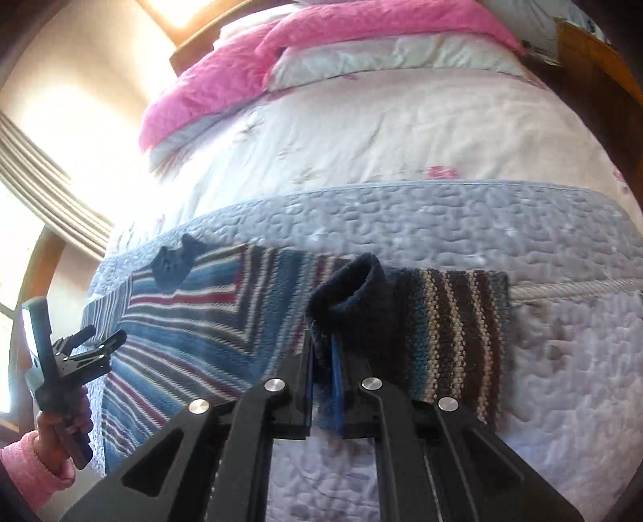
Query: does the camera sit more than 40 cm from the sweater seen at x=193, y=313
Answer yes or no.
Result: no
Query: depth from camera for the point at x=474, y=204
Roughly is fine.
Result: about 23 cm
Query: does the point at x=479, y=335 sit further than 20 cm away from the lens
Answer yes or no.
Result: no
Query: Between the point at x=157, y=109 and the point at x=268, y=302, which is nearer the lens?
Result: the point at x=268, y=302
